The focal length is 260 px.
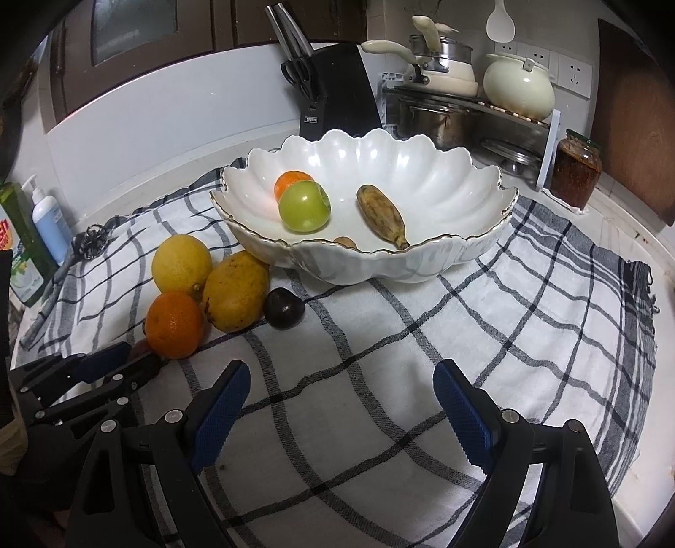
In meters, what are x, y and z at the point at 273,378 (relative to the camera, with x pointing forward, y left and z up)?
(0.152, 0.042, -0.055)

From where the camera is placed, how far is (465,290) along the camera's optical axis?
0.197 m

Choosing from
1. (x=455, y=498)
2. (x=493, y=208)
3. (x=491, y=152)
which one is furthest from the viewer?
(x=491, y=152)

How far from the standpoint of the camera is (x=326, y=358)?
161 mm

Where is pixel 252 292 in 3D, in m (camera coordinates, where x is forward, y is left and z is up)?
(0.165, 0.058, -0.002)

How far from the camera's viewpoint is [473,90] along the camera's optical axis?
38.4 cm

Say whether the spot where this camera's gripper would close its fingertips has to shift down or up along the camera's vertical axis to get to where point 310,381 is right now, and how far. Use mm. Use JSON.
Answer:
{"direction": "down", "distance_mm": 19}

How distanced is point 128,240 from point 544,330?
0.497 meters

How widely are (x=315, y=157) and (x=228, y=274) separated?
0.225m

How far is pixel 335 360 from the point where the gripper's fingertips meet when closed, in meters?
0.033

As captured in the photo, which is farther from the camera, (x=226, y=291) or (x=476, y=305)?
(x=476, y=305)

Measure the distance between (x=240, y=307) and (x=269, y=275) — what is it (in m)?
0.048

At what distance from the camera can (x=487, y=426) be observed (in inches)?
2.44

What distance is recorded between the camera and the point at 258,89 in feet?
1.257

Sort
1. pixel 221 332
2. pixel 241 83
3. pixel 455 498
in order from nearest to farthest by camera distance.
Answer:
1. pixel 455 498
2. pixel 221 332
3. pixel 241 83

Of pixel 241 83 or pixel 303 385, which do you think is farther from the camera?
pixel 241 83

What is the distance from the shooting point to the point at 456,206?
0.853ft

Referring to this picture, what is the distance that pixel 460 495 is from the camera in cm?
9.6

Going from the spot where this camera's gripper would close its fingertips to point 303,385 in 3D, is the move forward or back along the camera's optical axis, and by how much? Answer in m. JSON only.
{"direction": "forward", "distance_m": 0.020}

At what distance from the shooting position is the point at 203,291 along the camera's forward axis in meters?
0.176

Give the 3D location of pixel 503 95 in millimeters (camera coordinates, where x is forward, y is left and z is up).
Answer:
(320, -312, 375)

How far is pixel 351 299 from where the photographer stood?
0.194 metres

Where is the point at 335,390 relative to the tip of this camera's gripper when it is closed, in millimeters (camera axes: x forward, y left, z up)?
(17, 5, -23)

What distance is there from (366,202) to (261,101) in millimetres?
385

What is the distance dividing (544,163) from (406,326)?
0.419 metres

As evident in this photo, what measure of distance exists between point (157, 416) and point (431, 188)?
1.170 feet

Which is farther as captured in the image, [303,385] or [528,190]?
[528,190]
